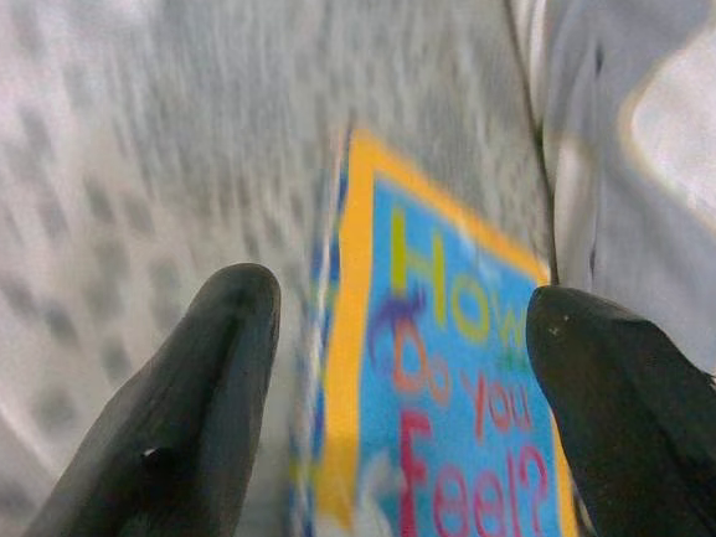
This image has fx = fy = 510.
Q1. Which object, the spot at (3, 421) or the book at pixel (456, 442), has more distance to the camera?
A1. the book at pixel (456, 442)

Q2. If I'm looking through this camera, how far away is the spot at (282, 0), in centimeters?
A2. about 20.9 centimeters

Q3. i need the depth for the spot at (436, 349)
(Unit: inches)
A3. about 7.6 inches

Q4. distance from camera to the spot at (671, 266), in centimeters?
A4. about 27.6 centimeters

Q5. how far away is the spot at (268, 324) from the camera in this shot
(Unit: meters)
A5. about 0.093 meters

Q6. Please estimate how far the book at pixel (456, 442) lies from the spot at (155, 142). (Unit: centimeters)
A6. about 14.2 centimeters

